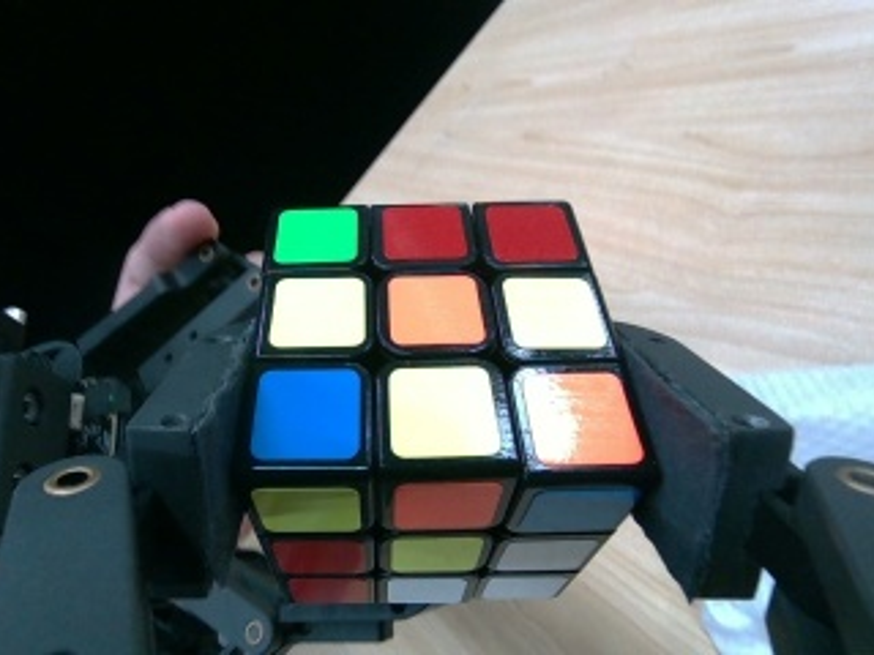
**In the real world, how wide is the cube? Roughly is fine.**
around 2 inches

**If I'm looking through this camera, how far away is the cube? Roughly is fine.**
around 4 inches

